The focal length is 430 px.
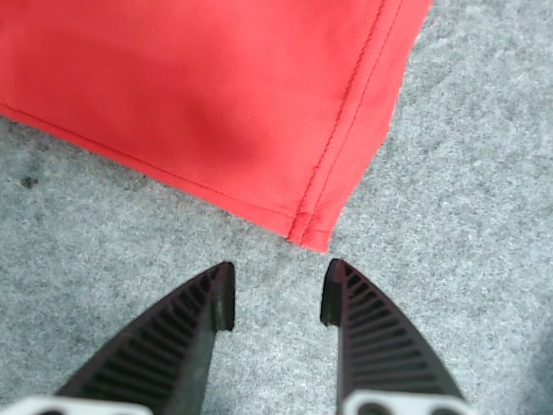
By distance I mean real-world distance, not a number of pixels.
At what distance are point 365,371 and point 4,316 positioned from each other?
0.568ft

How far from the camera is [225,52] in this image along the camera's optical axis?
17.3 centimetres

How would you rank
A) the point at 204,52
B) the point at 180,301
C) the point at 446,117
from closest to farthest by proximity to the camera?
the point at 180,301 → the point at 204,52 → the point at 446,117

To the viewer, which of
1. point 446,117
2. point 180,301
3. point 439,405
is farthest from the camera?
point 446,117

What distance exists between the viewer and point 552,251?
20.2 centimetres

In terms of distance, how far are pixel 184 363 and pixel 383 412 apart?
4.1 cm

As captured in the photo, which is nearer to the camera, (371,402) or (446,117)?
(371,402)

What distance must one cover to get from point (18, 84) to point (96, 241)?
7.1 centimetres

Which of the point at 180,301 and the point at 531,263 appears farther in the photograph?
the point at 531,263

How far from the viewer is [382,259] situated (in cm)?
19.9

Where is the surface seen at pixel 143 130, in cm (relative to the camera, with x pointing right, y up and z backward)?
(-5.5, 3.2, -17.7)

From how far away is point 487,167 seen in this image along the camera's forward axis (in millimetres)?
197

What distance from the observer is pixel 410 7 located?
0.585 ft

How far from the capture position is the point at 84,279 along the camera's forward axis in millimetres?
192

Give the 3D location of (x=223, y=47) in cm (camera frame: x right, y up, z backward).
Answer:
(-2.1, 6.5, -17.3)

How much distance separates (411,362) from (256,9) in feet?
0.477

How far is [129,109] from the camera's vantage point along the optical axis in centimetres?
17.5

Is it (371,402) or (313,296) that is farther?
(313,296)

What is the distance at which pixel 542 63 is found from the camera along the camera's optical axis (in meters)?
0.194

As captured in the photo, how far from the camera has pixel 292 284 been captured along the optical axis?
0.198 meters

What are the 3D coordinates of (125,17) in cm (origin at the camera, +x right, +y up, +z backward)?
(-6.0, 7.5, -16.9)

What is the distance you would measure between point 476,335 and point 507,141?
91 mm

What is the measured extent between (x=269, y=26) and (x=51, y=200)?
11.9 centimetres
